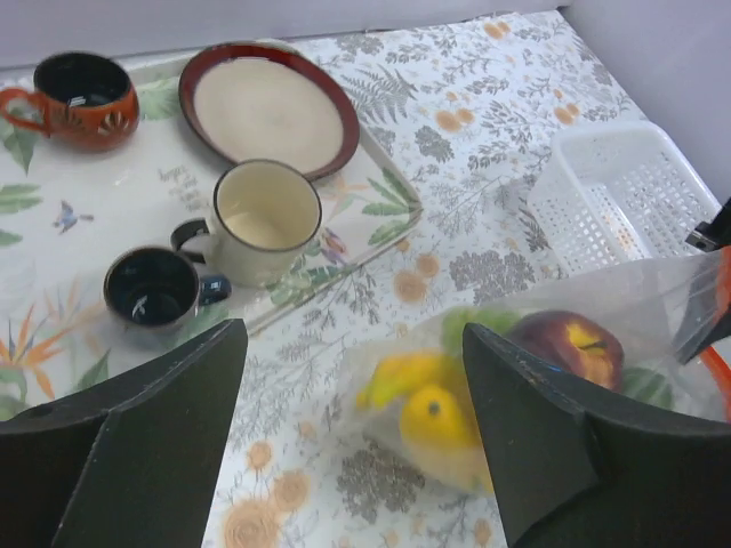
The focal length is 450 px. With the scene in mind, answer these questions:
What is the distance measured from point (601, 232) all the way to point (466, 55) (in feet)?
1.27

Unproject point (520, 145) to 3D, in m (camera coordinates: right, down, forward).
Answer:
(0.253, -0.205, 0.689)

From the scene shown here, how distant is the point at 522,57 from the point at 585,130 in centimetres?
30.0

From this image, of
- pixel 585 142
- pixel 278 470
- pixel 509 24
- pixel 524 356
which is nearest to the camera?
pixel 524 356

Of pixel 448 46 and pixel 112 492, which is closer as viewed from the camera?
pixel 112 492

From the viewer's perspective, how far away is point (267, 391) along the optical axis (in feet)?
1.31

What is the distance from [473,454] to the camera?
295 mm

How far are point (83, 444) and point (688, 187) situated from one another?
825mm

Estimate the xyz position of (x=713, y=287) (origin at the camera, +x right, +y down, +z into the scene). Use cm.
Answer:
(21.0, 0.5, 26.0)

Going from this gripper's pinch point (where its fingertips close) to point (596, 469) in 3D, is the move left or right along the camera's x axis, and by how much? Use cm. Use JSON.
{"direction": "right", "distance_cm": 3.8}

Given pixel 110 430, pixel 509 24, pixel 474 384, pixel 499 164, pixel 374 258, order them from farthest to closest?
1. pixel 509 24
2. pixel 499 164
3. pixel 374 258
4. pixel 474 384
5. pixel 110 430

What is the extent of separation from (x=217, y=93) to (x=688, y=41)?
881mm

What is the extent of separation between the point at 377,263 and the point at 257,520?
0.902 feet

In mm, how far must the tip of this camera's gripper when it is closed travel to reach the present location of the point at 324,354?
290

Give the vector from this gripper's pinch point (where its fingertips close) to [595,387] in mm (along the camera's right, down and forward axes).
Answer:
(50, 4, -58)

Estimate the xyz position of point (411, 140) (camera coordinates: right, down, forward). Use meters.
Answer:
(0.074, -0.185, 0.603)

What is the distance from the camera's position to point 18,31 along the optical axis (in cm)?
43.0

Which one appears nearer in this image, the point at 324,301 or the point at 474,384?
the point at 474,384

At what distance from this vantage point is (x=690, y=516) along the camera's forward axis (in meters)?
0.05

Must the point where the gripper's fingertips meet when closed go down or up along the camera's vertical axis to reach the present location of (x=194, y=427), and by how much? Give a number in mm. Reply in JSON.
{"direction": "down", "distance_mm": 18}

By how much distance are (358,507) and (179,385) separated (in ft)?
1.12

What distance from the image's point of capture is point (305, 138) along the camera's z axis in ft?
1.69

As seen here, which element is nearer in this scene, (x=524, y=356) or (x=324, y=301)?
(x=524, y=356)

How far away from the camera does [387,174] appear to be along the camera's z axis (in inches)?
21.89

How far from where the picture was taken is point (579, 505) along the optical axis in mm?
73

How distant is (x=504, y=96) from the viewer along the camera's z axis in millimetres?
730

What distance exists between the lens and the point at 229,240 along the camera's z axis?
0.35 meters
